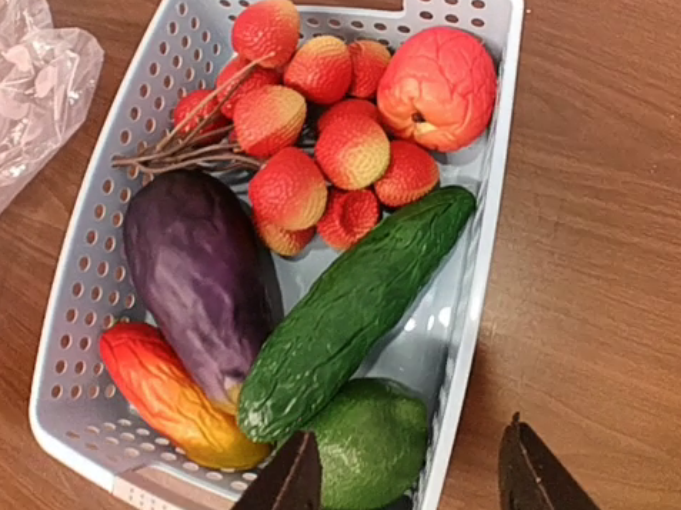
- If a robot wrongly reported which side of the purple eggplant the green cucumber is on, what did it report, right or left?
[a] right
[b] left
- b
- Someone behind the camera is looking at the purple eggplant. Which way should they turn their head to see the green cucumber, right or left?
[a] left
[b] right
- b
